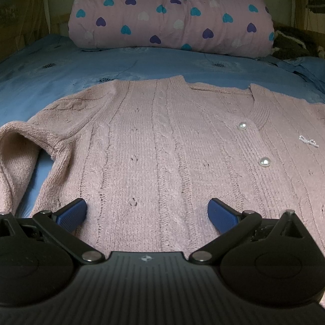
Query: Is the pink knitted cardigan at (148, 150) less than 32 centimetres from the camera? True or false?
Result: True
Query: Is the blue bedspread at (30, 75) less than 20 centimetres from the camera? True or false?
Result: False
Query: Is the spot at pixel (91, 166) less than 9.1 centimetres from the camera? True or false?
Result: False
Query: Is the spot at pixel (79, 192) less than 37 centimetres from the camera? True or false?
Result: True
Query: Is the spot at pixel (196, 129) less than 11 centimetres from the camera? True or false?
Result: False
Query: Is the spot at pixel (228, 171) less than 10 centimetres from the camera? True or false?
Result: False
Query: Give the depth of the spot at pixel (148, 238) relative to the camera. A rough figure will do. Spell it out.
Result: Fourteen centimetres
